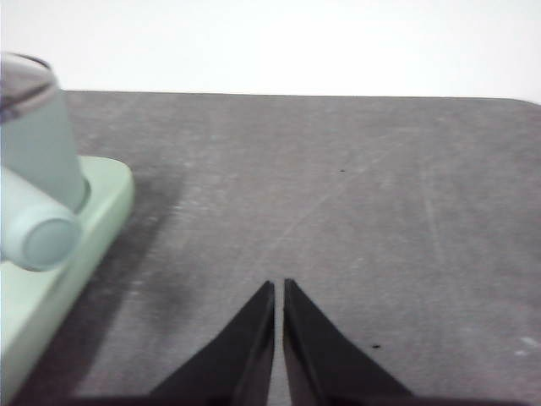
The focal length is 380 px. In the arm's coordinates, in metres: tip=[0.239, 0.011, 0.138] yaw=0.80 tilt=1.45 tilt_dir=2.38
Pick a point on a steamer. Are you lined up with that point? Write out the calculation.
Steamer: pixel (34, 143)
Spot straight below the gripper: below the picture
Error right in the picture ≈ -0.145 m
Error up in the picture ≈ 0.122 m
Picture right, in the arm's axes = (cos(yaw), sin(yaw)) = (cos(0.80), sin(0.80)) = (0.697, 0.717)
Picture up, in the arm's axes = (-sin(yaw), cos(yaw)) = (-0.717, 0.697)
Move = error right × picture right + error up × picture up = -0.145 × (0.697, 0.717) + 0.122 × (-0.717, 0.697) = (-0.189, -0.019) m
Target = tip + move = (0.239, 0.011) + (-0.189, -0.019) = (0.050, -0.008) m
Length of the move = √((-0.189)² + (-0.019)²) = 0.190 m
Lined up (within 0.02 m)? 0.190 ≥ 0.02, so no
